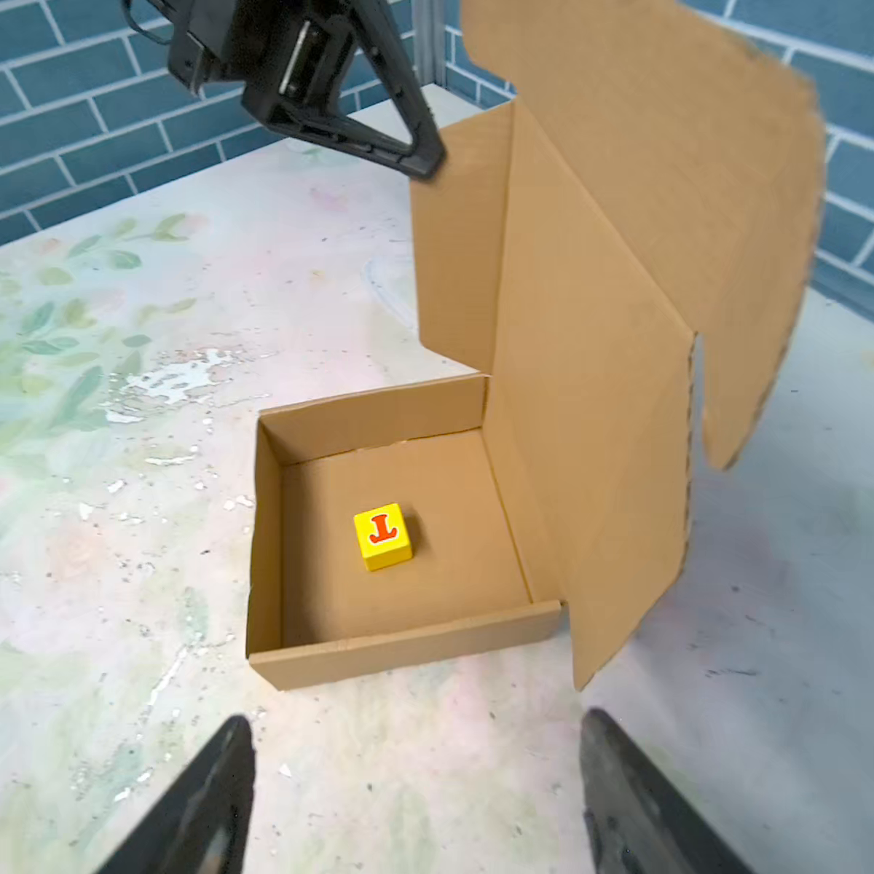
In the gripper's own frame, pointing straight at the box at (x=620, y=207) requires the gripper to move up.
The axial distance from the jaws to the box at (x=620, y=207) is 0.087 metres.
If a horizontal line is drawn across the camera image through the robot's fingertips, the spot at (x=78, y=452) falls above it.
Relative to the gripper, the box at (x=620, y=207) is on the right.
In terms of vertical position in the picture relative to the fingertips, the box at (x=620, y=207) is further up.
